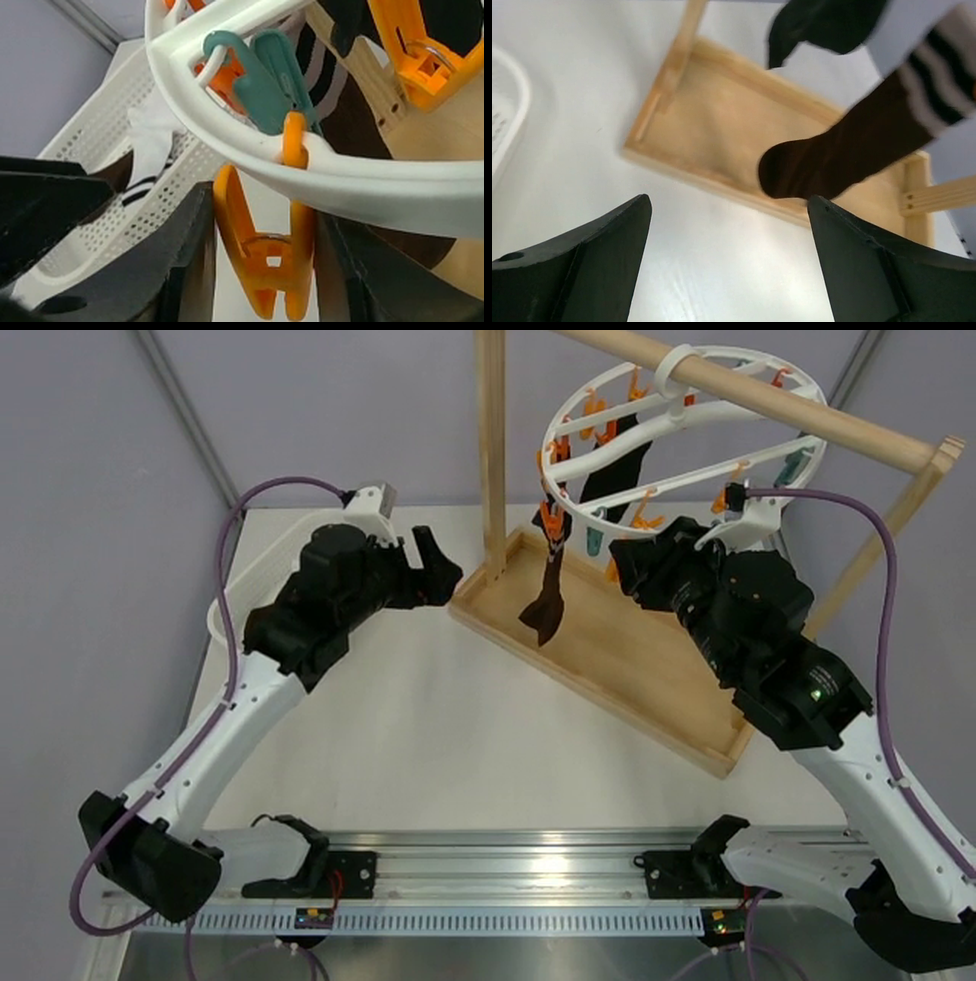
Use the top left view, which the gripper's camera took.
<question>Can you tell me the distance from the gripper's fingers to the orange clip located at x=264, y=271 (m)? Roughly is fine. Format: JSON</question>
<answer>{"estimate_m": 0.02}</answer>
